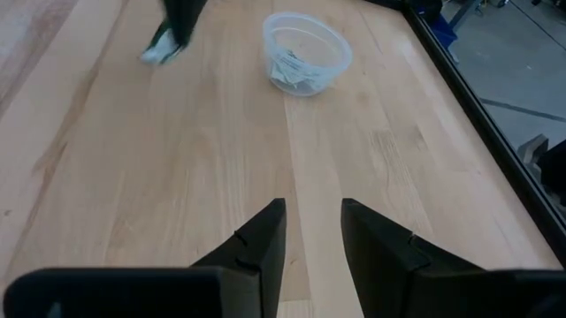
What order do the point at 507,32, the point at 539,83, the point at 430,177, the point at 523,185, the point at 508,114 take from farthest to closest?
the point at 507,32 → the point at 539,83 → the point at 508,114 → the point at 523,185 → the point at 430,177

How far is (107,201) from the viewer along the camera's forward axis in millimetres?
208

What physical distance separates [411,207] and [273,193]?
149 millimetres

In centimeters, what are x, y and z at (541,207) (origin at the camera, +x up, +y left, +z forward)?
(-5.6, -30.9, 34.3)

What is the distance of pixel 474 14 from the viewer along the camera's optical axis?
12.045ft

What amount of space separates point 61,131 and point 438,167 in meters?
0.387

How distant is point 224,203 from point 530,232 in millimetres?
352

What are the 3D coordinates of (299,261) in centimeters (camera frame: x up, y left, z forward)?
(-8.0, -1.1, 22.7)

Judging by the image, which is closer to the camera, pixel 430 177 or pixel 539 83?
pixel 430 177

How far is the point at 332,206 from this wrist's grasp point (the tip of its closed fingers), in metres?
0.164

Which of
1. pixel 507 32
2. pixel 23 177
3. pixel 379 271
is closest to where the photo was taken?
pixel 379 271

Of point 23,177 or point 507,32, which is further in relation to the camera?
point 507,32

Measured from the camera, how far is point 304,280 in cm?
22.0

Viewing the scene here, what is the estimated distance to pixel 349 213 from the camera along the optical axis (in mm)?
93

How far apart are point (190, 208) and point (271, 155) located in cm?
9.3

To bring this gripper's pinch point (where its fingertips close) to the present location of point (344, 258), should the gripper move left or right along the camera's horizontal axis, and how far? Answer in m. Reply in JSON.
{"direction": "right", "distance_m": 0.039}

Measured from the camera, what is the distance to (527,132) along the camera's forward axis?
90.71 inches

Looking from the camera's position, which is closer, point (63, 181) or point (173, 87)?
point (63, 181)

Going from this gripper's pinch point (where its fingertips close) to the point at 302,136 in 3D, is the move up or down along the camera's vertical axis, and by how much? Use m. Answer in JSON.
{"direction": "up", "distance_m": 0.045}

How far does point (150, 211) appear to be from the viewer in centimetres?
21.4

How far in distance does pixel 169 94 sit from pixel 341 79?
22.7cm

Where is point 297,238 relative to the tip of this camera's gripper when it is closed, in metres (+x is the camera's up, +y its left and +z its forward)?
(-0.046, 0.000, 0.129)

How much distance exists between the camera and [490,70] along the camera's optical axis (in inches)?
109.81

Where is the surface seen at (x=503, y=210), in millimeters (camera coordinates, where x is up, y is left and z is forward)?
(-60, -261, 340)

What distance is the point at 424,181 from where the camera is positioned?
327 millimetres

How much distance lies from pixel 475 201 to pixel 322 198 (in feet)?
0.654

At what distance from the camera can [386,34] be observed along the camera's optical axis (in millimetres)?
529
